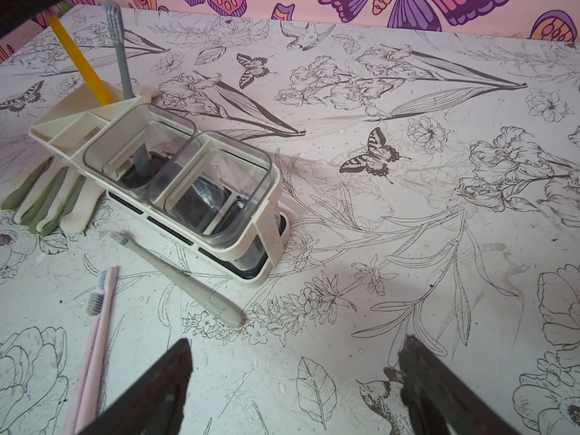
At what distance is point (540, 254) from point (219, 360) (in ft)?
1.093

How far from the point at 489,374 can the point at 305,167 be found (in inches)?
10.39

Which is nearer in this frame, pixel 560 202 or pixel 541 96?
pixel 560 202

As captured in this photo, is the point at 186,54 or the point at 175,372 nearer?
the point at 175,372

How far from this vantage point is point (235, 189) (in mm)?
297

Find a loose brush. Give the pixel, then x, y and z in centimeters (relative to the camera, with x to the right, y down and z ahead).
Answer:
(179,281), at (-11.4, 6.1, 25.8)

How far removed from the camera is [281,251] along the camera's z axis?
258 millimetres

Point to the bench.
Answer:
(443, 263)

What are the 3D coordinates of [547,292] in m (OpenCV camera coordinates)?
(0.246, 0.067, 0.228)

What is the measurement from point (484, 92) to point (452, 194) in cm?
19.1

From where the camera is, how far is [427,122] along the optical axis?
0.337 m

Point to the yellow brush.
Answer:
(77, 62)

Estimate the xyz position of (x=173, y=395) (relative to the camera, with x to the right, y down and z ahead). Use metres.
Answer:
(-0.039, 0.056, 0.085)

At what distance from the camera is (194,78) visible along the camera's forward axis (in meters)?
0.426

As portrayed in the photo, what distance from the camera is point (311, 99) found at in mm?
378

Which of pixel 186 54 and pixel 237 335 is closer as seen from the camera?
pixel 237 335

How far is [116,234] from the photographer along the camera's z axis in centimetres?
28.0

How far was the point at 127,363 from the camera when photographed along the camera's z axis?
235mm

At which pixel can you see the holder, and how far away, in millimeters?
[268, 231], 205 millimeters

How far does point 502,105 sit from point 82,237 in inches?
22.85

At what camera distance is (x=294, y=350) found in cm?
22.6

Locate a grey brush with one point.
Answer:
[120, 61]
